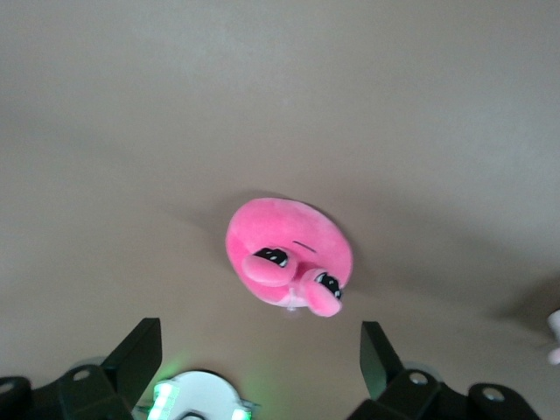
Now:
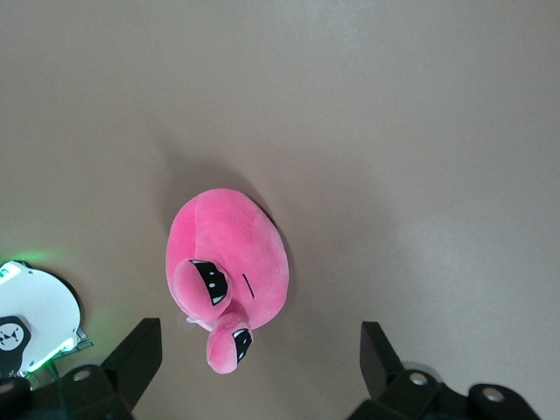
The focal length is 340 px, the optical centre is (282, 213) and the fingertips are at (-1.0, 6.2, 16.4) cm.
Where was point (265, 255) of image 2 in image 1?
[300, 219]
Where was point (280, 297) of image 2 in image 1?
[339, 241]
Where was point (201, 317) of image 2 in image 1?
[281, 281]
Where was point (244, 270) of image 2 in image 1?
[292, 238]
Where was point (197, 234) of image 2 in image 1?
[244, 242]
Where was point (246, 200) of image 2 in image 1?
[262, 199]
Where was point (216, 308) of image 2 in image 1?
[286, 268]
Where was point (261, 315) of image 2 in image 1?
[334, 262]
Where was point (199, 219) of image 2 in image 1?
[238, 233]
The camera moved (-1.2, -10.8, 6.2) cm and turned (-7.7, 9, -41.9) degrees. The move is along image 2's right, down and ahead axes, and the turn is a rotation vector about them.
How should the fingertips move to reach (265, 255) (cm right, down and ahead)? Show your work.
In image 1: (300, 219)
Lens distortion: small
Corrected for the turn = (300, 219) rotated by (7.7, -9, 41.9) degrees = (258, 169)
Shift in y = 169 - 255 = -86 px
Pixels from centre = 169 - 213 = -44 px
Depth = (focal length × move down - pixels from centre × move ahead) / shift = (340 × (-10.8) - (-44) × 6.2) / (-86) = (-3672 - (-272.8)) / (-86) = -3399.2 / (-86) = 39.5 cm
Right of the camera = (x - centre x) × depth / focal length = (265 - 282) × 39.5 / 340 = -2.0 cm
Down from the camera = (y - centre y) × depth / focal length = (255 - 213) × 39.5 / 340 = 4.9 cm
From the fingertips = (right, down, depth) - fingertips = (-2.0, 4.9, 39.5) - (-1.0, 6.2, 16.4) = (-1.0, -1.3, 23.1) cm
Is that point where the fingertips would close? no
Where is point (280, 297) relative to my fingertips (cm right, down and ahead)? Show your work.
In image 1: (339, 241)
Lens distortion: small
Corrected for the turn = (339, 241) rotated by (7.7, -9, 41.9) degrees = (273, 211)
Shift in y = 211 - 297 = -86 px
Pixels from centre = 211 - 213 = -2 px
Depth = (focal length × move down - pixels from centre × move ahead) / shift = (340 × (-10.8) - (-2) × 6.2) / (-86) = (-3672 - (-12.4)) / (-86) = -3659.6 / (-86) = 42.6 cm
Right of the camera = (x - centre x) × depth / focal length = (280 - 282) × 42.6 / 340 = -0.3 cm
Down from the camera = (y - centre y) × depth / focal length = (297 - 213) × 42.6 / 340 = 10.5 cm
From the fingertips = (right, down, depth) - fingertips = (-0.3, 10.5, 42.6) - (-1.0, 6.2, 16.4) = (0.7, 4.3, 26.2) cm
Is that point where the fingertips would close? no
